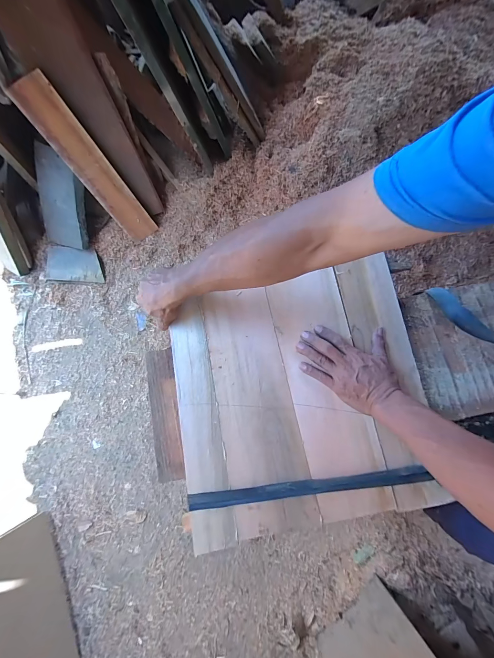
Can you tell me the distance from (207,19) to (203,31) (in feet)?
0.394

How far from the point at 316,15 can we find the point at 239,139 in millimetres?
476

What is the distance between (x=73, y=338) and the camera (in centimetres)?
105.4

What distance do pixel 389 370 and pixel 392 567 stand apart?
0.853 metres

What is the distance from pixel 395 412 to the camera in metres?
0.391

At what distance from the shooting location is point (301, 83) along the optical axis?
0.934 m

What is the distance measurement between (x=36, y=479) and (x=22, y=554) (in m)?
0.210

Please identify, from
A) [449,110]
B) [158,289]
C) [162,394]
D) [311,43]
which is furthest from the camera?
[311,43]

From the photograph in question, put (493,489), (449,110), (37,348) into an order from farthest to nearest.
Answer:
(37,348), (449,110), (493,489)

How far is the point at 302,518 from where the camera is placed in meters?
0.444

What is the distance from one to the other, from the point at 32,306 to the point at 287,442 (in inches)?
44.23

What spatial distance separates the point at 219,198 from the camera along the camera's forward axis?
1021mm

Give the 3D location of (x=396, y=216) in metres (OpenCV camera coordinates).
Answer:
(0.115, -0.087, 0.214)

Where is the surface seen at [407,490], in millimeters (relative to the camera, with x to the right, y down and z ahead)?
(254, 254, 454)

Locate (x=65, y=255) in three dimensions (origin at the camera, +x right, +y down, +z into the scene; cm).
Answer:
(-71.0, -29.2, 107.5)

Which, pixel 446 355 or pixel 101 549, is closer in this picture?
pixel 446 355

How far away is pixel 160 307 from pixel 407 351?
427 mm

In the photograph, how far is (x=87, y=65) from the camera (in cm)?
77.0

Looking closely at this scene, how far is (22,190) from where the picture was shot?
1.100 metres

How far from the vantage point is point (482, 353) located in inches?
21.19

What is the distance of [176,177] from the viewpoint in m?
1.070

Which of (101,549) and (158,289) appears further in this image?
(101,549)

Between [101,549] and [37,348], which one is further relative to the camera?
[37,348]
